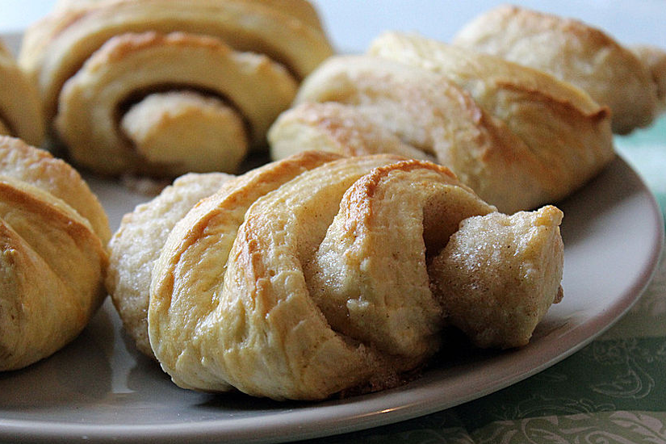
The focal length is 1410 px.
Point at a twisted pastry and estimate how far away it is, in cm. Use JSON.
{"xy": [328, 274], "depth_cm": 29.6}
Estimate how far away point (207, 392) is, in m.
0.310
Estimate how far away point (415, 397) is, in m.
0.288
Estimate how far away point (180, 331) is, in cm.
29.8
